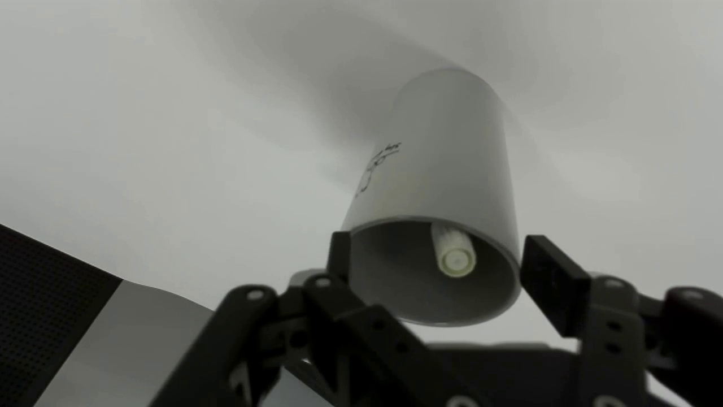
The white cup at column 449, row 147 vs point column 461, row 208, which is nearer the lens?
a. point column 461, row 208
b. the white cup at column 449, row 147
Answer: a. point column 461, row 208
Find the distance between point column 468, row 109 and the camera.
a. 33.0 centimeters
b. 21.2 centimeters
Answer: b. 21.2 centimeters
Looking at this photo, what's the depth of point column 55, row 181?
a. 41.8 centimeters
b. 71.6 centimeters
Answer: a. 41.8 centimeters
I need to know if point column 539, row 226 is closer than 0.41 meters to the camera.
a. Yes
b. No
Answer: a. Yes
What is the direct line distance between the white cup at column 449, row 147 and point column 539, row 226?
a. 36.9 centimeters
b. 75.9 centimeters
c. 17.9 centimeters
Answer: c. 17.9 centimeters
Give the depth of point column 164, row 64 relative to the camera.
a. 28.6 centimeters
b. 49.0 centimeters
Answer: a. 28.6 centimeters
